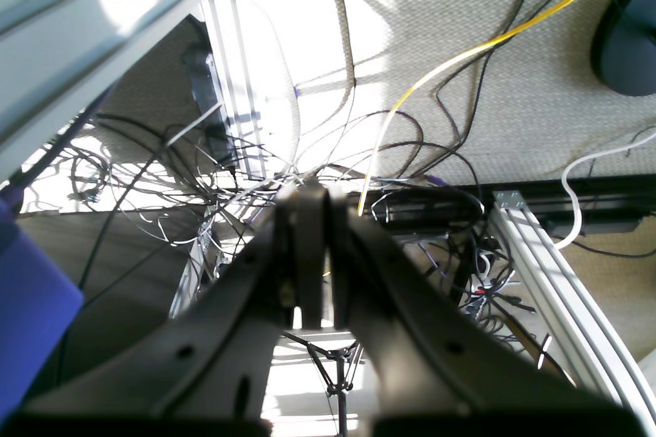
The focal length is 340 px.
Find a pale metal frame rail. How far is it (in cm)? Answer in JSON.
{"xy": [540, 264], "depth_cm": 61.3}
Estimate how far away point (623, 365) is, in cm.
47.5
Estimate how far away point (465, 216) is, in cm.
79.5
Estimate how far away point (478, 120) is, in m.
0.68
